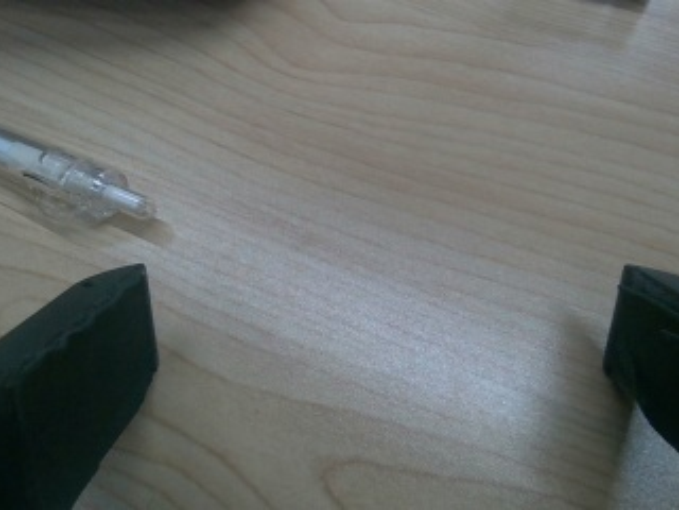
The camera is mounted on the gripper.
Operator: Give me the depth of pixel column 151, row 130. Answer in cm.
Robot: 12.4 centimeters.
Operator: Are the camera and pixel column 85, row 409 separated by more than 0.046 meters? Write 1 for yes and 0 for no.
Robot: 1
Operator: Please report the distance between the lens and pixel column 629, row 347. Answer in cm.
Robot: Somewhere near 7.8 centimeters.
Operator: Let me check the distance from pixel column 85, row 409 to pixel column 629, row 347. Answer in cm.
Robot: About 8.6 centimeters apart.
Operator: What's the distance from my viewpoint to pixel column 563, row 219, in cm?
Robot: Roughly 11.1 centimeters.
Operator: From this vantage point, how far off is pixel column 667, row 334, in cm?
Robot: Depth: 7.0 centimeters.
